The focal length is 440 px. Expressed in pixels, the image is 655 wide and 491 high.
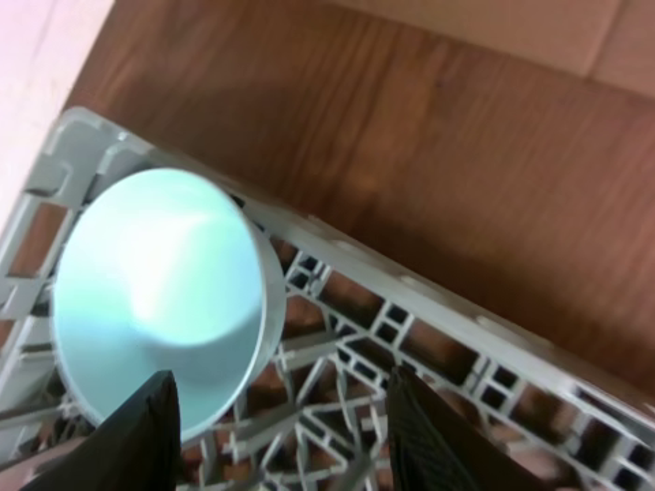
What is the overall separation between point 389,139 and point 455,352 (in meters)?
0.14

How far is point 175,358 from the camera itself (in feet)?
0.75

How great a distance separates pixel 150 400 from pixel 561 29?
30.4 centimetres

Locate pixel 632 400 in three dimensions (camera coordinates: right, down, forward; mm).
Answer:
(118, 60, 183)

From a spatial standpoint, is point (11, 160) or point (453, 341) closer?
point (453, 341)

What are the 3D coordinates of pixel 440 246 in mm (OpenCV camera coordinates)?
(70, 0, 285)

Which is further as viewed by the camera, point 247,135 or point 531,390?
point 247,135

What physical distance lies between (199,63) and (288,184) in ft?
0.47

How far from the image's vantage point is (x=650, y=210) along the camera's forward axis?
252mm

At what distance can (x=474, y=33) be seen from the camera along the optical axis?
0.958ft

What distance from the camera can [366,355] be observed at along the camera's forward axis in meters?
0.28

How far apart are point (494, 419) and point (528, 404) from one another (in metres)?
0.02

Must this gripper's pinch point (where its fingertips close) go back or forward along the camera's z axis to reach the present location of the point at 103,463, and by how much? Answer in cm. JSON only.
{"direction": "back", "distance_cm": 3.3}

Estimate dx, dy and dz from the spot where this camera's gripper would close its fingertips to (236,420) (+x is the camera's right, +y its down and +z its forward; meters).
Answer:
(-0.052, 0.082, 0.195)

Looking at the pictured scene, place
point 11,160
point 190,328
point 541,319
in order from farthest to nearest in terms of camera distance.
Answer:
point 11,160
point 541,319
point 190,328

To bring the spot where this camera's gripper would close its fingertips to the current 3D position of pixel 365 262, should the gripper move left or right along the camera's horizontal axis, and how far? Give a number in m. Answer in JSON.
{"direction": "right", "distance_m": 0.025}

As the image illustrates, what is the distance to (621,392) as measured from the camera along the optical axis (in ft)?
0.66

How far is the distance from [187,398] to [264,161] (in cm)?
19.3

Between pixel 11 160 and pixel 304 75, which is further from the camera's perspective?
pixel 11 160

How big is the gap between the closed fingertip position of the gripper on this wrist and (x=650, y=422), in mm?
134

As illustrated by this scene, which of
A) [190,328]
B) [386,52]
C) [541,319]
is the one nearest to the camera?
[190,328]

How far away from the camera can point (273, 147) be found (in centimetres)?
33.5

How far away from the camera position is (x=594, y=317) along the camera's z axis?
25.4cm

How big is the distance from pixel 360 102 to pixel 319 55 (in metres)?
0.05

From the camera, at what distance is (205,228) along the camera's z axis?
233mm

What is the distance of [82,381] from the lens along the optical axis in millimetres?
201

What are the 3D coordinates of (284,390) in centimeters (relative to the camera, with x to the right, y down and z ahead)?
(-2.9, 9.6, 29.1)
